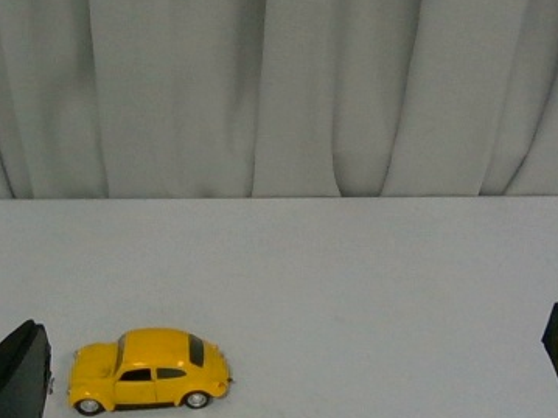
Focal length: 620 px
[INFO] deeper object, the spot at (488, 244) vs the yellow beetle toy near (151, 370): The spot at (488, 244)
[INFO] the spot at (316, 10) depth from viewpoint: 48.8 cm
[INFO] distance from camera to the spot at (27, 87): 50.5 cm
[INFO] distance the spot at (369, 383) to the spot at (316, 10): 28.3 cm
[INFO] the spot at (465, 254) depth: 56.0 cm
[INFO] the yellow beetle toy near (151, 370) ↔ the spot at (465, 254) distance: 31.2 cm
[INFO] front-most of the spot at (369, 383), the spot at (111, 129): The spot at (369, 383)
